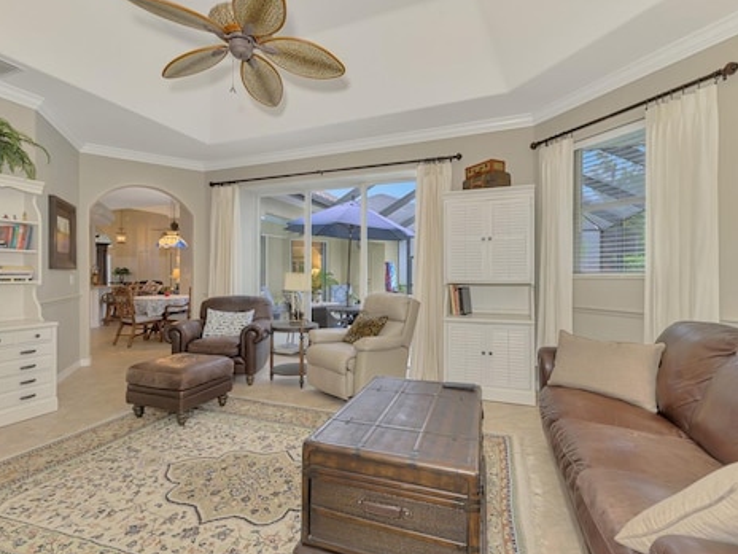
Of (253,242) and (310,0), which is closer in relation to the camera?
(310,0)

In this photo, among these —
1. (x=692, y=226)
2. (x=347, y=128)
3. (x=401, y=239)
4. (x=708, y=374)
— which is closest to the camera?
(x=708, y=374)

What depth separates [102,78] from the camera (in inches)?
143

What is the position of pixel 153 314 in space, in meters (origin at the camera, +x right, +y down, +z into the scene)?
(-3.89, 0.67, 6.93)

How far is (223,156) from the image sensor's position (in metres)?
5.63

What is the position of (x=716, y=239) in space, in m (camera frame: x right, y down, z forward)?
(2.33, -0.26, 2.80)

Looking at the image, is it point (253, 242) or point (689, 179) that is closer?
point (689, 179)

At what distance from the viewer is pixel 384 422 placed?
1896 mm

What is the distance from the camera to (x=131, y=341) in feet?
21.3

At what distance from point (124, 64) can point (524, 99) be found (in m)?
3.93

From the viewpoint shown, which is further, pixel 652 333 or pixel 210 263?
pixel 210 263

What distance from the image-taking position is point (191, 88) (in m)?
4.39

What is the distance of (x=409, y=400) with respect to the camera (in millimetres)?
2253

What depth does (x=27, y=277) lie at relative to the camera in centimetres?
339

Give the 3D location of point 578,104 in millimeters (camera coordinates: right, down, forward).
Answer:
(1979, -1652, 3867)

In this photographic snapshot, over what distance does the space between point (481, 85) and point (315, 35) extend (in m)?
1.67

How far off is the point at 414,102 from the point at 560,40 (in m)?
1.37

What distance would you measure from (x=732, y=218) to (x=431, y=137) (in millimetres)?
2888

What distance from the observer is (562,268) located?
12.8 feet

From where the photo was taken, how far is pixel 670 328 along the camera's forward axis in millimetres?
2678

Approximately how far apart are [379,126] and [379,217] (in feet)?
4.27

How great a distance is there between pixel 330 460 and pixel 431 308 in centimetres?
320

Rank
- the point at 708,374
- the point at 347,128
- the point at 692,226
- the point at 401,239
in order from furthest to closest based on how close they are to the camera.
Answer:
1. the point at 401,239
2. the point at 347,128
3. the point at 692,226
4. the point at 708,374
